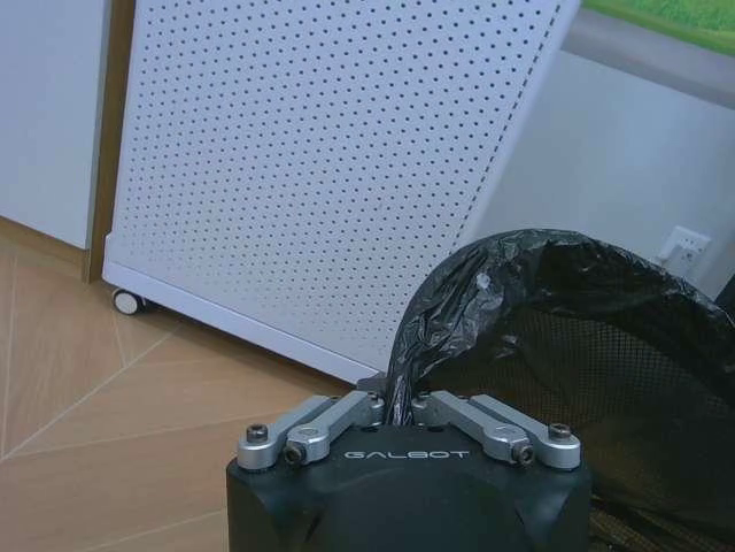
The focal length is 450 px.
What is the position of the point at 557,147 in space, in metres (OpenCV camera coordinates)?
(0.437, -0.307, 1.044)

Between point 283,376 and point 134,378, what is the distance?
23.4 cm

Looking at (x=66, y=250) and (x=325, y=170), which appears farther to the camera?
(x=66, y=250)

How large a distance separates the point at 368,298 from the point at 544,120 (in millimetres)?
660

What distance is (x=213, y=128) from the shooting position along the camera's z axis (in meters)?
0.64

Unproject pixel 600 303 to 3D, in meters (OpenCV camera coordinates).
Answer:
(0.133, 0.013, 0.259)

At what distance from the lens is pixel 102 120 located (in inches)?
27.94

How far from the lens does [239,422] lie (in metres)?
0.67

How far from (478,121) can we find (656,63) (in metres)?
0.65

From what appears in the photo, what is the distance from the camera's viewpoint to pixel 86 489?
19.99 inches

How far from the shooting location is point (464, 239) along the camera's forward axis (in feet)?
2.10

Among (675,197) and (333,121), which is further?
(675,197)

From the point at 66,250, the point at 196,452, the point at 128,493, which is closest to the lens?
the point at 128,493

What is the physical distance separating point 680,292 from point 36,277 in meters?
0.95

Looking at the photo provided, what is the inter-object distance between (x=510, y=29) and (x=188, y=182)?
48.6 cm

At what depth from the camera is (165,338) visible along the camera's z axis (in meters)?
0.78

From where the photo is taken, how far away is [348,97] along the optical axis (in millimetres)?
593

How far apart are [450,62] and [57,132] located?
631mm

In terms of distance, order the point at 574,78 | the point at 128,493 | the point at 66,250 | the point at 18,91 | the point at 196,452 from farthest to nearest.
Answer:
the point at 574,78 → the point at 66,250 → the point at 18,91 → the point at 196,452 → the point at 128,493

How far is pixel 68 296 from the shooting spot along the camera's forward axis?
2.611 feet

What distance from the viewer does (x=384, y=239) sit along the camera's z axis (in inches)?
25.60

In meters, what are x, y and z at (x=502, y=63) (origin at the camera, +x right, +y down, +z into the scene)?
(0.162, -0.262, 0.545)
